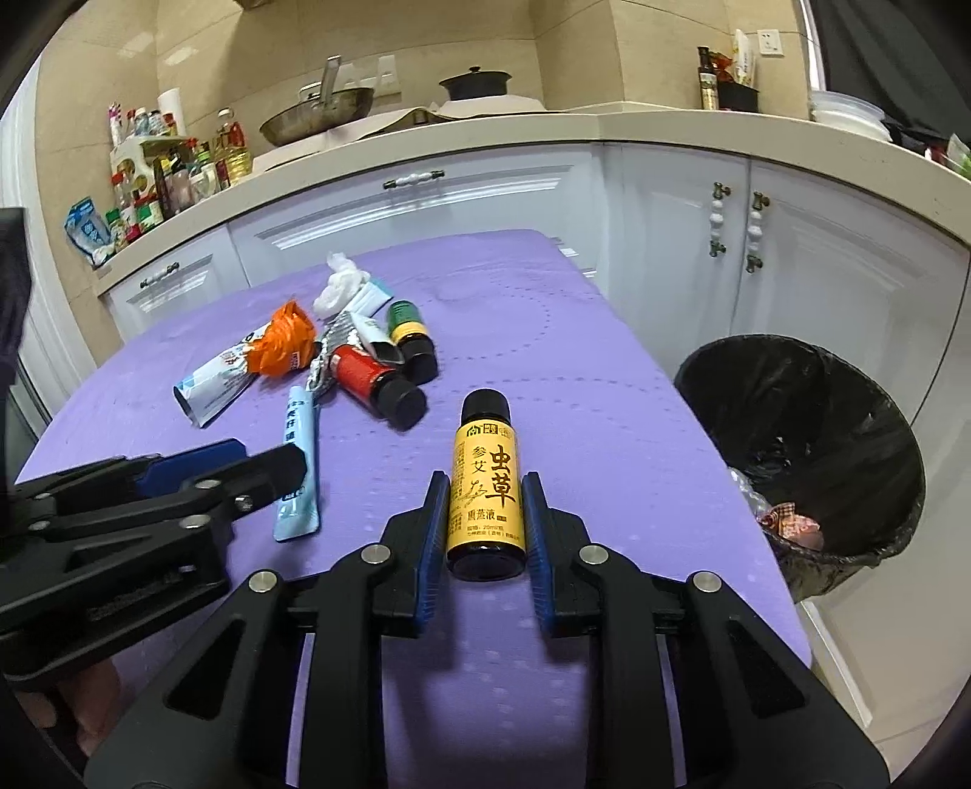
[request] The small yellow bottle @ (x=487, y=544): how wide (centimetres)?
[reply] about 2.2 cm
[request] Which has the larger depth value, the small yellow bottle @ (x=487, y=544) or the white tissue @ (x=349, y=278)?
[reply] the white tissue
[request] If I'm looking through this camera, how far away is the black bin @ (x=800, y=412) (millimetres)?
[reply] about 320 mm
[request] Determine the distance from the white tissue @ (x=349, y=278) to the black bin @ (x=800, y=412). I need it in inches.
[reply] about 19.3 in
